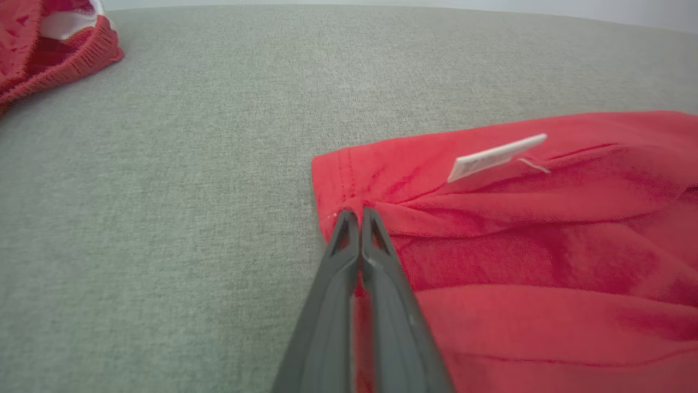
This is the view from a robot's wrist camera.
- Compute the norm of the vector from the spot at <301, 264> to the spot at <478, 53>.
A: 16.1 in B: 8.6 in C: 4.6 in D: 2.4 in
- B
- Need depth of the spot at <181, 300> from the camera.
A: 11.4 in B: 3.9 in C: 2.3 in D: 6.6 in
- B
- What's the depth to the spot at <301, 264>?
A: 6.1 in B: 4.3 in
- B
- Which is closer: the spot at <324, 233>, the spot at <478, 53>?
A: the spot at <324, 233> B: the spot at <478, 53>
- A
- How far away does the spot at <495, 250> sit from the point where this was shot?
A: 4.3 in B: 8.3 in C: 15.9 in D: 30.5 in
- A
